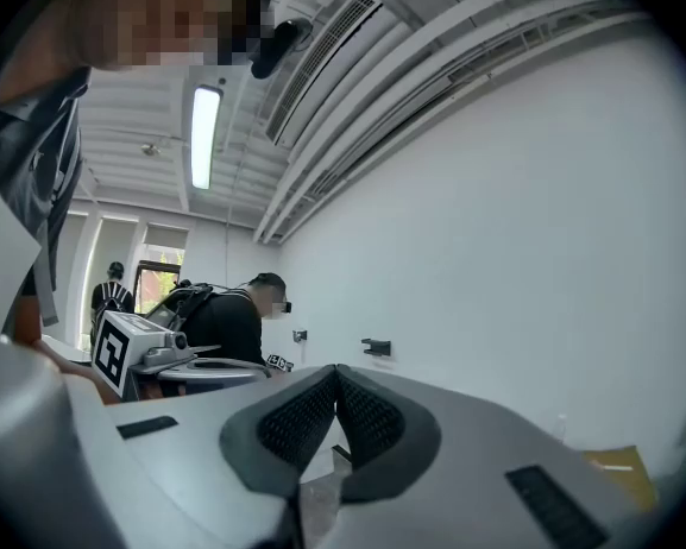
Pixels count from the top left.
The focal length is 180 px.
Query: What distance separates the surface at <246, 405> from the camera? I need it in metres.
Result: approximately 0.061 metres
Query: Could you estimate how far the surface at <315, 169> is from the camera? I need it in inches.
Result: approximately 56.7 inches
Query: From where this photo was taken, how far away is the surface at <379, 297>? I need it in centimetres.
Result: approximately 117.0 centimetres
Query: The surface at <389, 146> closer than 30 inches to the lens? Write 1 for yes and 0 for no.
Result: 0
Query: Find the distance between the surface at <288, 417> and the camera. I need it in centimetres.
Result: approximately 6.5 centimetres
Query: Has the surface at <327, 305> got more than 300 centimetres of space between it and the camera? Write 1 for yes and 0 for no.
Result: 0
